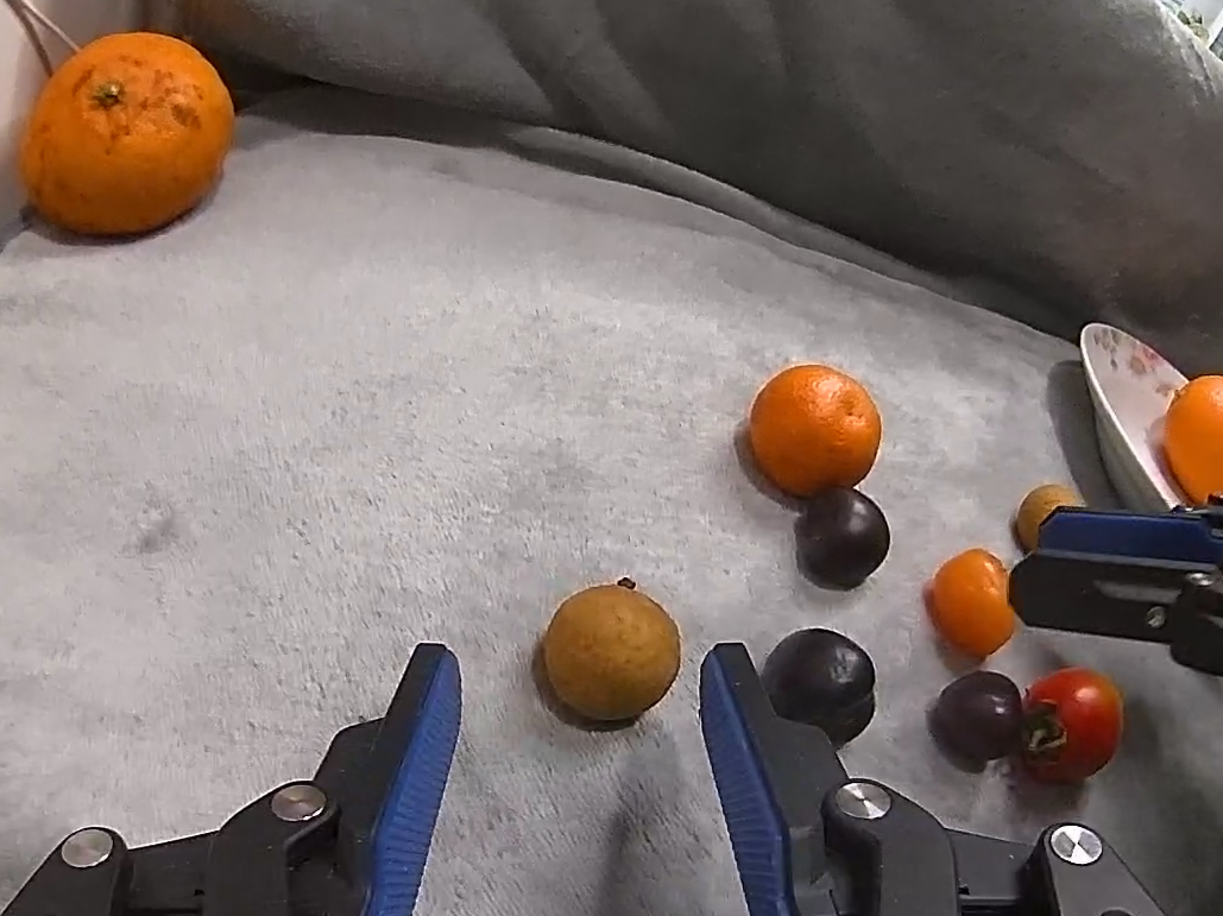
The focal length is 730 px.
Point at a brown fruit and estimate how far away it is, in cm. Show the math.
Location: (611, 655)
Edge pixels: (555, 707), (660, 603)
Apparent span = √((660 - 555)² + (707 - 603)²) = 148 px
Actual span ≈ 2.8 cm
Depth = focal length × actual span / apparent span = 730 × 2.8 / 148 = 13.8 cm
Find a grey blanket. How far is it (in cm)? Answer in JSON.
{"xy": [240, 459], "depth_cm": 15.5}
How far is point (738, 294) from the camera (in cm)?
25.5
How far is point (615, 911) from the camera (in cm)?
11.3
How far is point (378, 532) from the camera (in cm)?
15.3
